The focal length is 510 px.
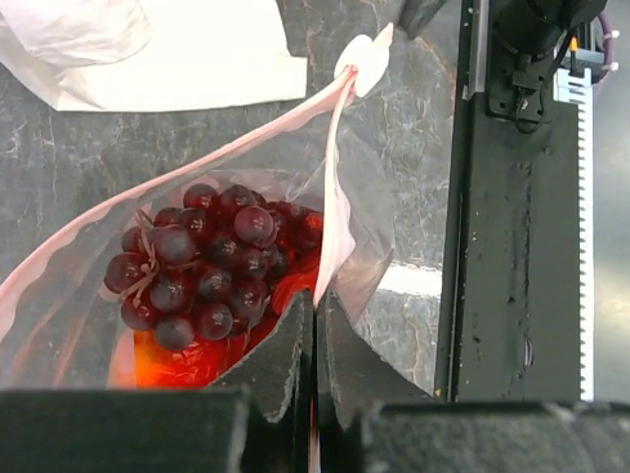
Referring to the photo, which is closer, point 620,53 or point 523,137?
point 523,137

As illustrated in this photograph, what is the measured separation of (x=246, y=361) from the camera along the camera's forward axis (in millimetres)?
93

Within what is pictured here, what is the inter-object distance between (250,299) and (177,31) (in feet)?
1.10

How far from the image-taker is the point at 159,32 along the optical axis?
480 millimetres

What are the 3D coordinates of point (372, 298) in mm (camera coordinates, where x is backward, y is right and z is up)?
(-451, 52, -55)

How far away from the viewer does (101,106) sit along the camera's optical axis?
46.0 cm

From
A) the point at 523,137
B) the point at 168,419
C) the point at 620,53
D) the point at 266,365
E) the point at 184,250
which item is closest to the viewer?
the point at 168,419

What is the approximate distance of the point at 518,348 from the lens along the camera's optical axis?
0.45 m

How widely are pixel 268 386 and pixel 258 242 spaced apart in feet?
0.60

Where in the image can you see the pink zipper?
(327, 204)

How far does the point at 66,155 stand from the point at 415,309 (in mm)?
343

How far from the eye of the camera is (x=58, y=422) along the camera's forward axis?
3.3cm

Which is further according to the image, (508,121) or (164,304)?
(508,121)

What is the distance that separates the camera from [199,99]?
476mm

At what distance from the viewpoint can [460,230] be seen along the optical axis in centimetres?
48.4

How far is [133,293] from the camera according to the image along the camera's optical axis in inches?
10.08

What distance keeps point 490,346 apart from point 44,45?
1.321 feet

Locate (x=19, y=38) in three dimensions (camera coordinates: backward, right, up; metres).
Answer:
(-0.241, -0.141, 0.095)
